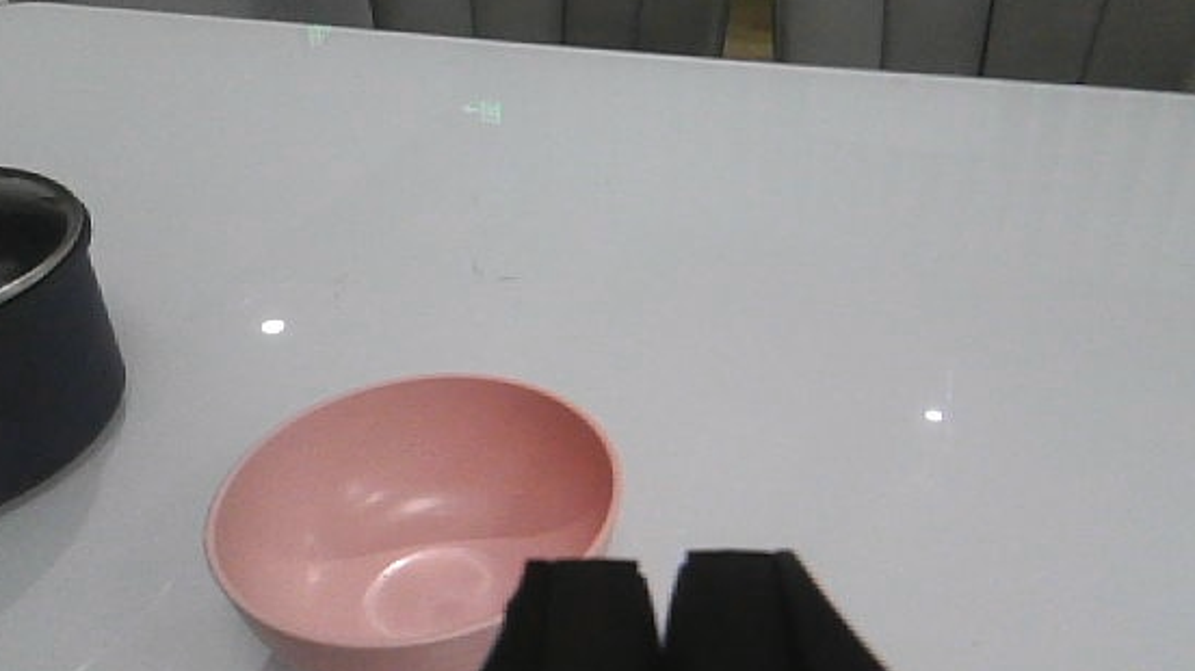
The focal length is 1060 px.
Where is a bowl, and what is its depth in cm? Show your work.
Location: (375, 531)
Edge pixels: (274, 651), (539, 389)
Size in pixels = √((539 − 274)² + (651 − 389)²) = 373 px
Physical size ≈ 13.4 cm
Distance from the camera = focal length × physical size / size in pixels = 1060 × 13.4 / 373 = 38.1 cm
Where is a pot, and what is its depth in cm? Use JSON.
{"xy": [33, 349], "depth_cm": 41.9}
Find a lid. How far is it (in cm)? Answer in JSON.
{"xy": [16, 219], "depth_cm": 51.1}
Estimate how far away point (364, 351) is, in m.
0.534
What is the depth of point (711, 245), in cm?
62.6
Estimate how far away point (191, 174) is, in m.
0.716
